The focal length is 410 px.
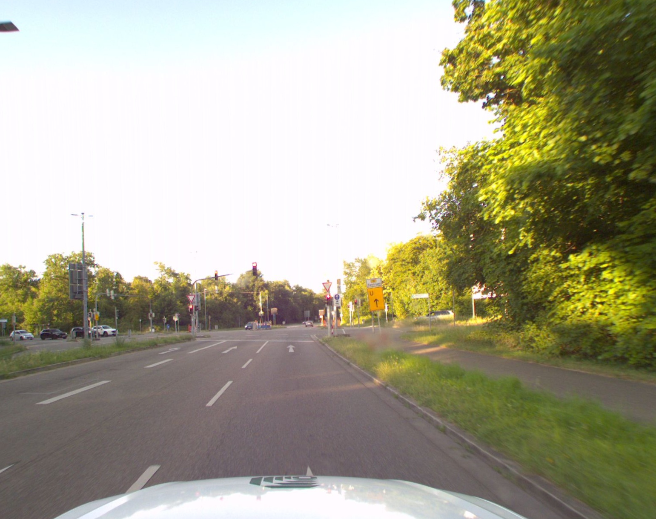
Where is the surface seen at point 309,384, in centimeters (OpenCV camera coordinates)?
(-46, 286, 933)

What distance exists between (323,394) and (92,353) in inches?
494

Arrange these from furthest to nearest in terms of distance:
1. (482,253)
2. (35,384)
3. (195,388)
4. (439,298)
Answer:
(439,298) > (482,253) > (35,384) > (195,388)

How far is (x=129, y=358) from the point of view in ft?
53.4

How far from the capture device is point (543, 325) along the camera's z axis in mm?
13672

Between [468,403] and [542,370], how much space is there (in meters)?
5.13

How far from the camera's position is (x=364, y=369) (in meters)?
11.5

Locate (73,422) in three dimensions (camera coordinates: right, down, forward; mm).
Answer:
(-3896, 2433, 5622)

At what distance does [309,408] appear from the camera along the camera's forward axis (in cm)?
671

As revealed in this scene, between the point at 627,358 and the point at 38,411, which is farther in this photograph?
the point at 627,358

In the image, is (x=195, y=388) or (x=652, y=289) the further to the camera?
(x=652, y=289)

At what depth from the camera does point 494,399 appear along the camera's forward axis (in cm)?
596

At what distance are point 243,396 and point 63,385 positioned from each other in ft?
16.6

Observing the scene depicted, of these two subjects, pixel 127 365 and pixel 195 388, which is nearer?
pixel 195 388

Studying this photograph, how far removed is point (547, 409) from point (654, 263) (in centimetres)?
573

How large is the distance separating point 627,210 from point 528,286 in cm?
321

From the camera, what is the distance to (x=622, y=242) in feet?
32.2

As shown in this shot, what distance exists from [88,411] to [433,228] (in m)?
15.3

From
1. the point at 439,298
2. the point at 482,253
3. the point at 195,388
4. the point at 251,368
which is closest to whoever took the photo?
the point at 195,388

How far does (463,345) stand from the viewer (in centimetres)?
1649

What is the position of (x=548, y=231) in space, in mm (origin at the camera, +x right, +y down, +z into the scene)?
(5648, -628, 11821)

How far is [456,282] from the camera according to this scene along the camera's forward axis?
18796 mm

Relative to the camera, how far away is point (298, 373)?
1118cm
